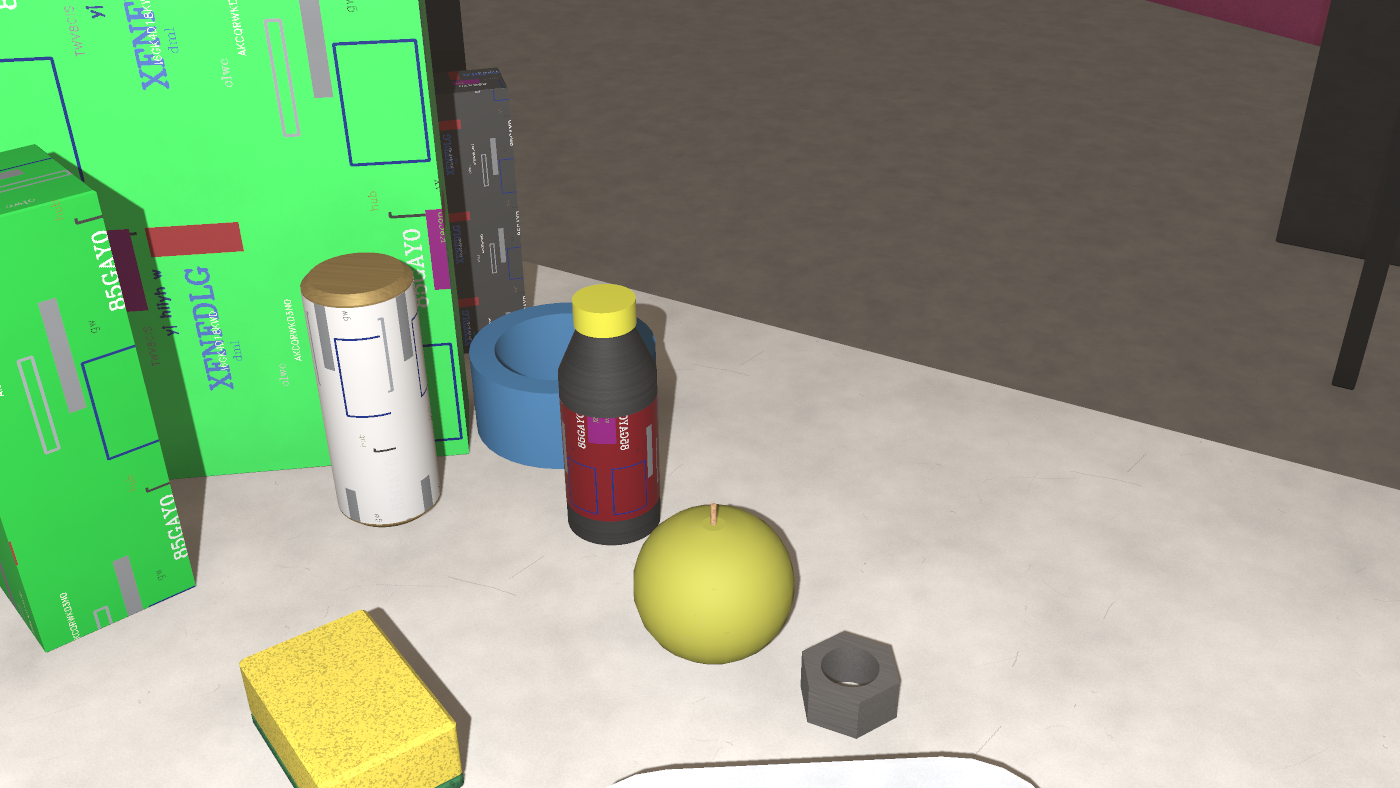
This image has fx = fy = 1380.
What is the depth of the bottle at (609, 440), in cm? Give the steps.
True span: about 13.2 cm
Edge pixels: (603, 284), (614, 544)
Span in pixels = sqrt((614 - 603)^2 + (544 - 284)^2) = 260 px
Depth = focal length * true span / span in pixels = 1380 * 13.2 / 260 = 70.1 cm
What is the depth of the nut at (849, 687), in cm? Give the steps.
True span: about 4.4 cm
Edge pixels: (847, 735), (852, 635)
Span in pixels = sqrt((852 - 847)^2 + (735 - 635)^2) = 100 px
Depth = focal length * true span / span in pixels = 1380 * 4.4 / 100 = 60.7 cm
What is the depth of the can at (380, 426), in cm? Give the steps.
True span: about 14.0 cm
Edge pixels: (352, 253), (397, 525)
Span in pixels = sqrt((397 - 352)^2 + (525 - 253)^2) = 276 px
Depth = focal length * true span / span in pixels = 1380 * 14.0 / 276 = 70.0 cm
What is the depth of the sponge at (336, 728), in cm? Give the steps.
True span: about 6.6 cm
Edge pixels: (274, 755), (429, 690)
Span in pixels = sqrt((429 - 274)^2 + (755 - 690)^2) = 168 px
Depth = focal length * true span / span in pixels = 1380 * 6.6 / 168 = 54.2 cm
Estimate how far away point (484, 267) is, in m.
0.833
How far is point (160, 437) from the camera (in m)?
0.730
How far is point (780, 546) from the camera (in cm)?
60.4
